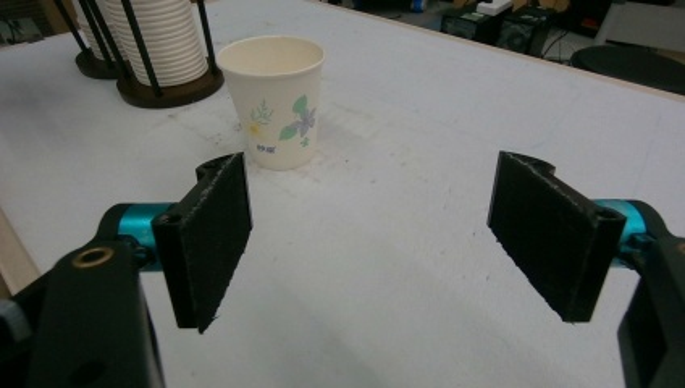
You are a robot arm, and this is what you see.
Question: Check whether the cup @ [275, 101] measures more than 5 inches from side to side. True or false?
Answer: false

Question: Tell me the actual length of the cup @ [275, 101].
Answer: 3.9 inches

Question: What's the camera depth reading for the cup @ [275, 101]?
Answer: 9.0 inches

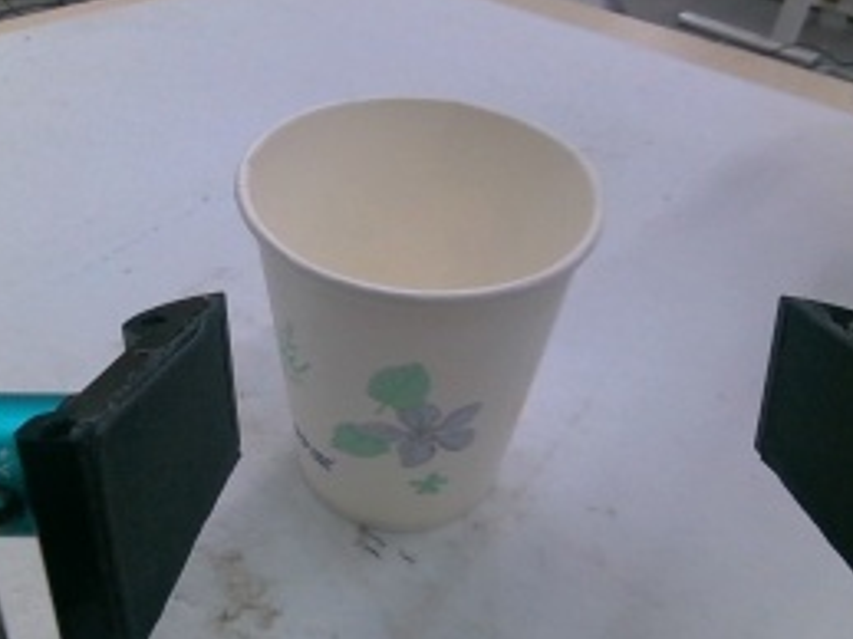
Question: Check whether the lone upright cup @ [419, 304] measures more than 1.4 inches from side to side. True or false?
Answer: true

Question: Tell me the actual length of the lone upright cup @ [419, 304].
Answer: 3.6 inches

Question: What's the camera depth reading for the lone upright cup @ [419, 304]?
Answer: 4.5 inches

